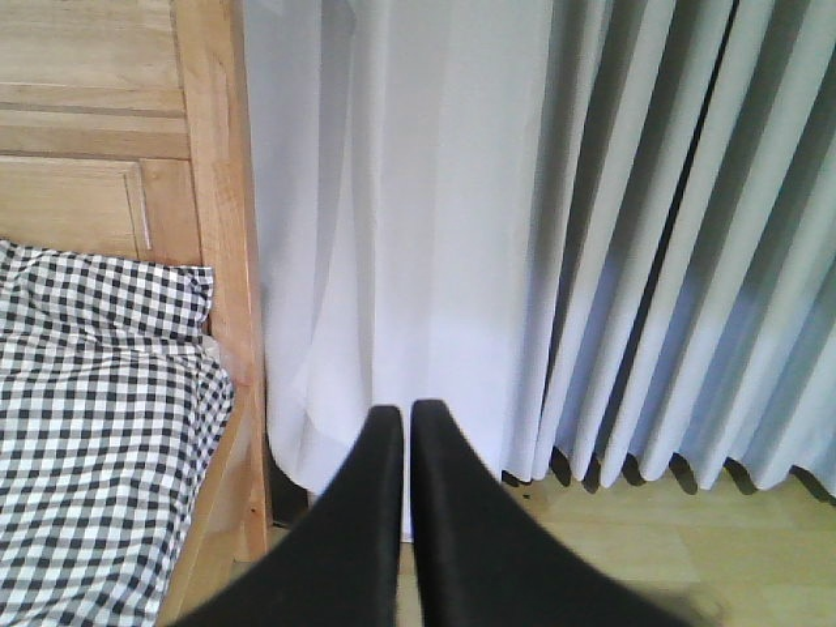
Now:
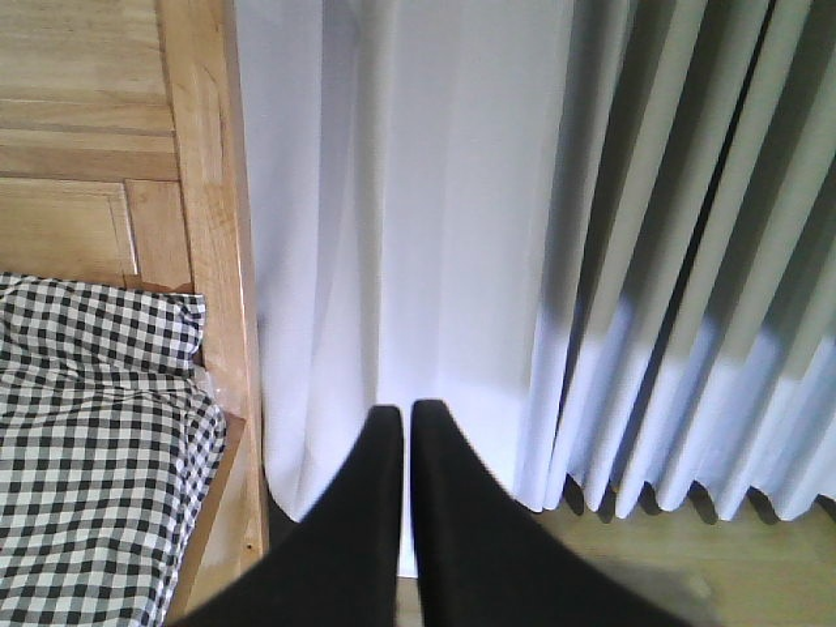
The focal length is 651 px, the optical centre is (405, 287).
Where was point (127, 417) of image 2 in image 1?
[144, 374]
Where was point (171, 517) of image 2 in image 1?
[186, 463]
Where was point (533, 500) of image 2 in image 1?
[522, 471]
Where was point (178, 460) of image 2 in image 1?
[190, 413]
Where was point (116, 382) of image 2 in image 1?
[132, 346]
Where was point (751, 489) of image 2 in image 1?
[729, 460]
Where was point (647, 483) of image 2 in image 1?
[629, 455]
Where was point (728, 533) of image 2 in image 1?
[707, 502]
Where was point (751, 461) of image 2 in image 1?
[729, 433]
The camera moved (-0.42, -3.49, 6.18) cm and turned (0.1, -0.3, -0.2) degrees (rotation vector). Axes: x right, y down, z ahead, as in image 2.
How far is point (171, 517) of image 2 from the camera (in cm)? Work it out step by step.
In image 1: (186, 463)
Lens distortion: small
With the camera's turn undone = (186, 463) rotated by (-0.1, 0.3, 0.2) degrees = (189, 463)
Disparity in y = 463 - 517 = -54 px
Pixels from centre = 463 - 287 = 176 px
Depth = (focal length · move down - pixels from centre · move ahead) / disparity = (651 · (-3.49) - 176 · 6.18) / (-54) = (-2271.99 - 1087.68) / (-54) = -3359.67 / (-54) = 62.2 cm
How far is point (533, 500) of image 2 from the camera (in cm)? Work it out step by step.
In image 1: (522, 471)
Lens distortion: small
With the camera's turn undone = (522, 471) rotated by (-0.1, 0.3, 0.2) degrees = (525, 473)
Disparity in y = 473 - 500 = -27 px
Pixels from centre = 473 - 287 = 186 px
Depth = (focal length · move down - pixels from centre · move ahead) / disparity = (651 · (-3.49) - 186 · 6.18) / (-27) = (-2271.99 - 1149.48) / (-27) = -3421.47 / (-27) = 126.7 cm
